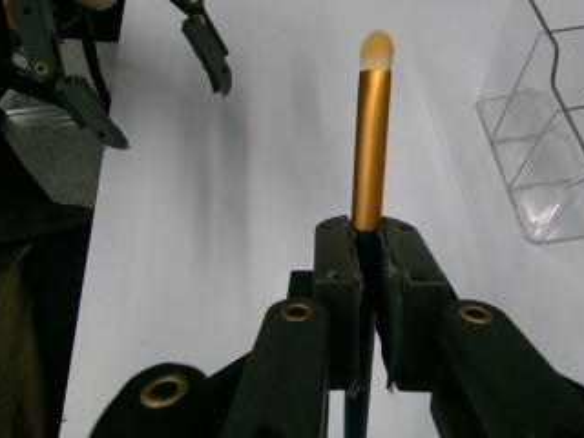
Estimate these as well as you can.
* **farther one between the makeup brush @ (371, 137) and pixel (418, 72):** pixel (418, 72)
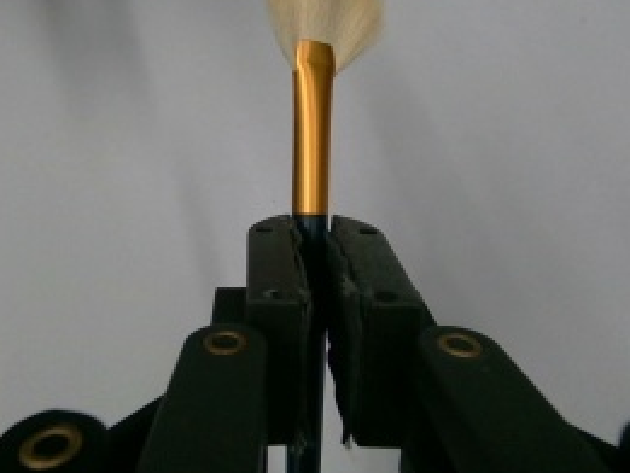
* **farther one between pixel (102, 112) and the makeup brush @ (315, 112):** pixel (102, 112)
